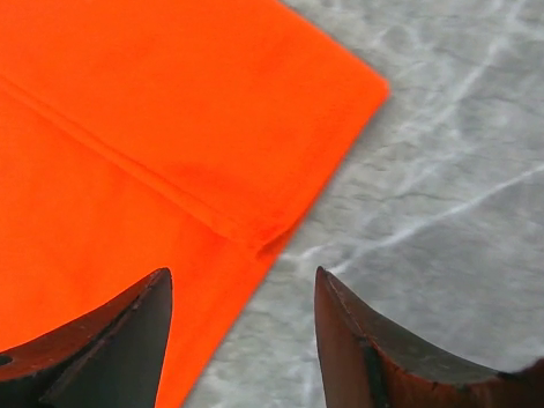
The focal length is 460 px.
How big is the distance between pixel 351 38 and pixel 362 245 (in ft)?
0.327

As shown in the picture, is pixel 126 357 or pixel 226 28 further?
pixel 226 28

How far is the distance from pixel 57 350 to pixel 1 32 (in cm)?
18.2

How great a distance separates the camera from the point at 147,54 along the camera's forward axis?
0.685 ft

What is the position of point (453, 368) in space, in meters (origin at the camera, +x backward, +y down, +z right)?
(-0.072, 0.026, 0.029)

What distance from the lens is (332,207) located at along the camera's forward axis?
0.227 meters

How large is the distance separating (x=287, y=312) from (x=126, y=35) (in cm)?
15.3

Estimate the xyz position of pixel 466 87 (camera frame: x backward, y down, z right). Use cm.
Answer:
(-22.5, -5.6, 9.4)

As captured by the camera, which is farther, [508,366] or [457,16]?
[508,366]

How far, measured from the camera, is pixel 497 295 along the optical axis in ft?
0.783

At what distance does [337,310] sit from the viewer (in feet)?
0.349

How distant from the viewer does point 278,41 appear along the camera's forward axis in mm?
213

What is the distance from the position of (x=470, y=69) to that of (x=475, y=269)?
0.327 ft

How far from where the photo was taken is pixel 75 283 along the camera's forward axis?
0.723 feet

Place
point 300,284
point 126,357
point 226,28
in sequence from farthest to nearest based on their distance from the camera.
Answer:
point 300,284
point 226,28
point 126,357

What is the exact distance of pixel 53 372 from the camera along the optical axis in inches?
2.64

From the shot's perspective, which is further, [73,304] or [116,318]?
[73,304]

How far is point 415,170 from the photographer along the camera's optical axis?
0.747 feet

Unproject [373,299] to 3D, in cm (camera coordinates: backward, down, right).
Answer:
(-23.4, 5.0, 5.2)

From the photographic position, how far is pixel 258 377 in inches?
9.23

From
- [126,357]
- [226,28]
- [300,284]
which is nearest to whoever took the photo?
[126,357]

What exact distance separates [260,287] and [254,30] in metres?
0.123

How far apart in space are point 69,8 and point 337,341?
0.621ft
